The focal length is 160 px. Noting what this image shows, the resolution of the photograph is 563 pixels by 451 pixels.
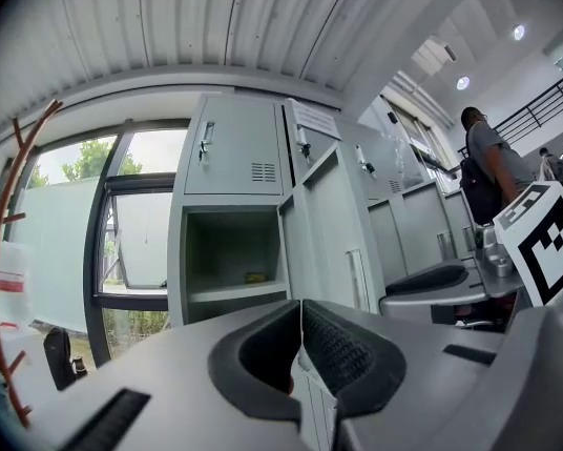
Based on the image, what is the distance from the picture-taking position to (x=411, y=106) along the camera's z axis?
3.16 meters

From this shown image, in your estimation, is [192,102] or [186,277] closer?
[186,277]

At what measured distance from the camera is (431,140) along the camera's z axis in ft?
11.18

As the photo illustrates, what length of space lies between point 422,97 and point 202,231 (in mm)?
6327

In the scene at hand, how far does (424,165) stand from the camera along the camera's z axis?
7.910 ft

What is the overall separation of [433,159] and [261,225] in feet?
15.13

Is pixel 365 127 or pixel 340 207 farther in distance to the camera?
pixel 365 127

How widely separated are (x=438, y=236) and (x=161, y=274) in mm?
1543

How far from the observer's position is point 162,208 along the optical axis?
1.11 meters

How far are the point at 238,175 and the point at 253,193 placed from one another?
0.231ft

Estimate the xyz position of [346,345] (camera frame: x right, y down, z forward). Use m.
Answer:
(0.029, 0.058, 0.061)

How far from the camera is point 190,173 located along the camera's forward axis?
393mm

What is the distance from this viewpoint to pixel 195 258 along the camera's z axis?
49.0 centimetres

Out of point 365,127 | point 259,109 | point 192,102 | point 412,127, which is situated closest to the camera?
point 259,109

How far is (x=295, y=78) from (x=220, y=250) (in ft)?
5.88

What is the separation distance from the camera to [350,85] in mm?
1300

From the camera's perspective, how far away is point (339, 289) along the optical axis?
217 mm

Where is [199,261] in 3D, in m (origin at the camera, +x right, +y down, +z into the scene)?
(-0.298, 0.128, 0.544)

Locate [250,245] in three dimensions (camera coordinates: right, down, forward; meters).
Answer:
(-0.143, 0.091, 0.727)

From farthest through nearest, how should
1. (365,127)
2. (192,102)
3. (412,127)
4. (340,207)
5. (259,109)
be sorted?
1. (412,127)
2. (192,102)
3. (365,127)
4. (259,109)
5. (340,207)

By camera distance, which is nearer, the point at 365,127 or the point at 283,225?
the point at 283,225

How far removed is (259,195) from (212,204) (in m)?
0.12

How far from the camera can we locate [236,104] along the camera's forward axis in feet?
1.66
